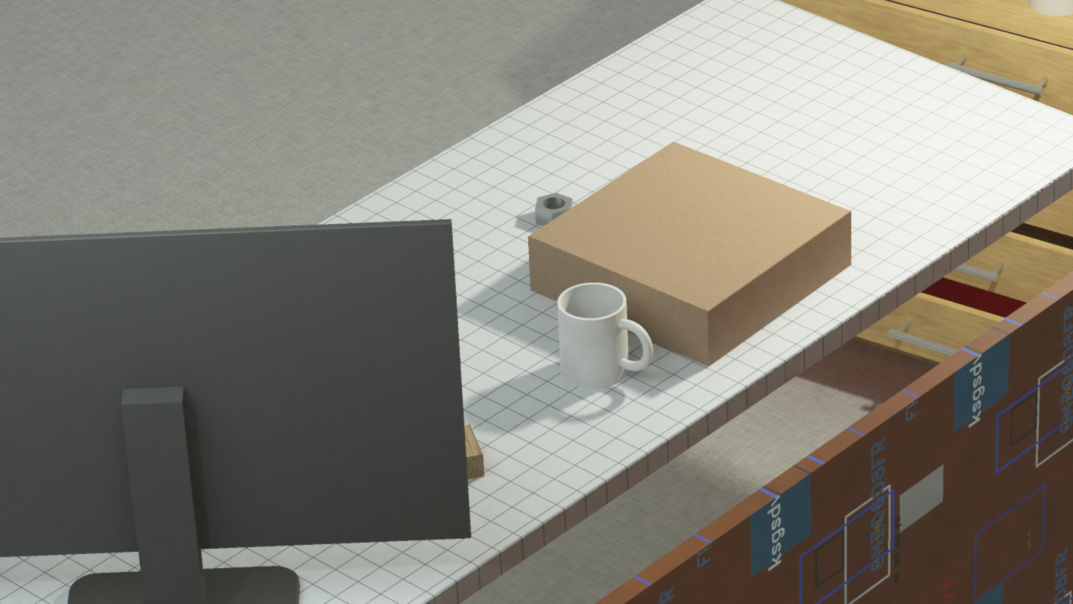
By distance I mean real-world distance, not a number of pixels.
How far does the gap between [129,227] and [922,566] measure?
2.205m

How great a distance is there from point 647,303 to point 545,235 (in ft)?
0.487

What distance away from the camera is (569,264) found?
4.275 m

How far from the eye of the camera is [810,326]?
4258 mm

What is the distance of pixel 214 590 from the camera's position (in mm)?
3900

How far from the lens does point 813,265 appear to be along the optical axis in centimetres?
429.4

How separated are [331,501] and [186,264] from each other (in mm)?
286

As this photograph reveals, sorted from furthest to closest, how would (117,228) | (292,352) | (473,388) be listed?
(117,228), (473,388), (292,352)

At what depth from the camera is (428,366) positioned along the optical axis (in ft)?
12.146

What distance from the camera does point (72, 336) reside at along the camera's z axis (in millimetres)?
3680

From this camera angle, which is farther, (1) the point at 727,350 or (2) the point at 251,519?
(1) the point at 727,350

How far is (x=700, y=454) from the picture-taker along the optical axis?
17.690 feet

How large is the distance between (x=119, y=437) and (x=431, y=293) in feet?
1.063

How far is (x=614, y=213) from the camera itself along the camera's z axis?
4.330 meters

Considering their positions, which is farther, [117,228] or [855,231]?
[117,228]

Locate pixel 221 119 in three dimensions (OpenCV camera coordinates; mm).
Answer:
(-473, -275, 6178)

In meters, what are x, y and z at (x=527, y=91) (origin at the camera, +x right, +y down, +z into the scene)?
(-0.013, -0.318, 6.209)

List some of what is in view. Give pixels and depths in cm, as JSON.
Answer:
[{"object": "mug", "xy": [597, 336], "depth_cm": 414.3}, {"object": "box", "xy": [695, 249], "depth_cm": 426.4}]
